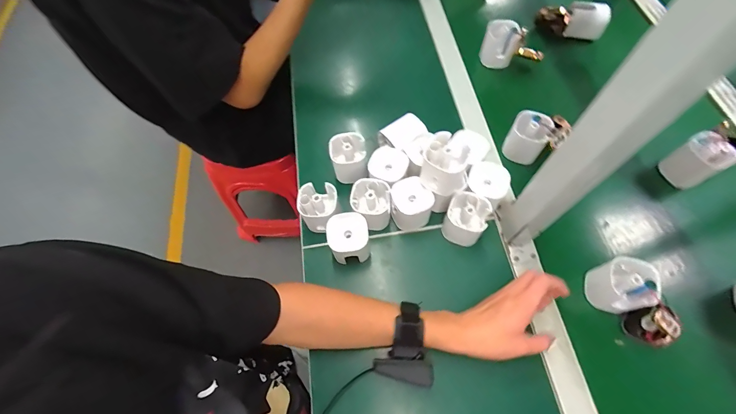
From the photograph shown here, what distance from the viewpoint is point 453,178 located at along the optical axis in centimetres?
44.1

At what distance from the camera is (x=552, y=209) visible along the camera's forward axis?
0.38 meters

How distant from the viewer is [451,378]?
426mm

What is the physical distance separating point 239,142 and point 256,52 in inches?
10.63

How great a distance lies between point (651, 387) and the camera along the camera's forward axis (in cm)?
45.6

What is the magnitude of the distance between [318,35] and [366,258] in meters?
0.43

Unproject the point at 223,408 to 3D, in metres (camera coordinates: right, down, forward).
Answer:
(-0.120, 0.167, 0.274)

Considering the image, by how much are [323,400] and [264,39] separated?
565 millimetres

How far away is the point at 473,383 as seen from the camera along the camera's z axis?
421 millimetres

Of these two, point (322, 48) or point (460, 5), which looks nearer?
point (322, 48)

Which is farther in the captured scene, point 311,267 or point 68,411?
point 311,267

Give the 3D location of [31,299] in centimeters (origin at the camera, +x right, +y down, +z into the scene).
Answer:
(-18.9, 5.2, 18.5)

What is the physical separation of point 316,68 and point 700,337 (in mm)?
738

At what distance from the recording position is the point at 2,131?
1034mm

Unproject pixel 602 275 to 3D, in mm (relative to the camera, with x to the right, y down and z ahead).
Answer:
(300, 88, 423)

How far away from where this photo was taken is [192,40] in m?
0.53

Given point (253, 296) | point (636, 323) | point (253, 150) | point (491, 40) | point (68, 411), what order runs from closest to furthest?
1. point (68, 411)
2. point (253, 296)
3. point (636, 323)
4. point (491, 40)
5. point (253, 150)

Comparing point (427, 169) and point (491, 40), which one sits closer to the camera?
point (427, 169)

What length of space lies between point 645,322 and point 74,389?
22.26 inches

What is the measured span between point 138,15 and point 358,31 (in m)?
0.37

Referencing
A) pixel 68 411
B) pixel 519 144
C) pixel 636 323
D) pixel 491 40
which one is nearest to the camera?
pixel 68 411

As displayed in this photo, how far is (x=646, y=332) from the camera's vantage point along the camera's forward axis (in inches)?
16.06

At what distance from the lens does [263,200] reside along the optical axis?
137.6 cm
